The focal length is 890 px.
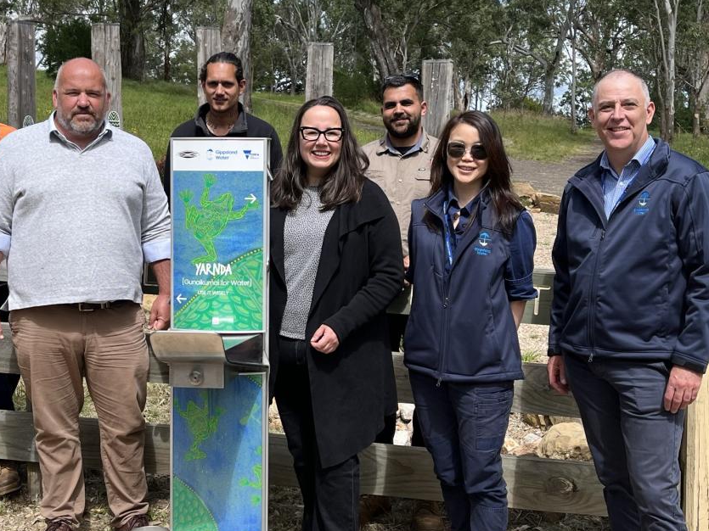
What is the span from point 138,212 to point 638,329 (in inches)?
77.9

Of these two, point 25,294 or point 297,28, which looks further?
point 297,28

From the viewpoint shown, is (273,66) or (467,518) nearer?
(467,518)

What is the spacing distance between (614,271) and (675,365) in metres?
0.36

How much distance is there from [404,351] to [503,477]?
79 centimetres

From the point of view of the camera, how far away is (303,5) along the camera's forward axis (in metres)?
52.7

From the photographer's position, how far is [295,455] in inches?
143

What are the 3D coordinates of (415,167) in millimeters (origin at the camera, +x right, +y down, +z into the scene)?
(280, -457, 4139)

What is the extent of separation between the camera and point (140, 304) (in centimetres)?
372

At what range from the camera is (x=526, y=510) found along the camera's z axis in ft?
14.2

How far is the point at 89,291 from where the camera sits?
11.4 feet

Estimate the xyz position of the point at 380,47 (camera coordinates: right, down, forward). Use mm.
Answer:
(893, -7506, 30385)

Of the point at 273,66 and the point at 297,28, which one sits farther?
the point at 273,66

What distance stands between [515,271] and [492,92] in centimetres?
6314

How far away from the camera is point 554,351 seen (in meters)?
3.51

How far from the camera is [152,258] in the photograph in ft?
12.2

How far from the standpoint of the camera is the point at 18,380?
515 cm

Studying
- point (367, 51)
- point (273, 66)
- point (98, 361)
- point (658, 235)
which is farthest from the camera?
point (273, 66)

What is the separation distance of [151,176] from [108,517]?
169cm

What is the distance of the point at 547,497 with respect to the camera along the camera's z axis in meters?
4.10

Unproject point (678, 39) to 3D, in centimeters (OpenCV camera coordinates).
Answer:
(1301, -915, 3664)

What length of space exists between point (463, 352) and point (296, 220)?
80 cm

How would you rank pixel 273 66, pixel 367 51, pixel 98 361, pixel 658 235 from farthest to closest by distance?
pixel 273 66 → pixel 367 51 → pixel 98 361 → pixel 658 235
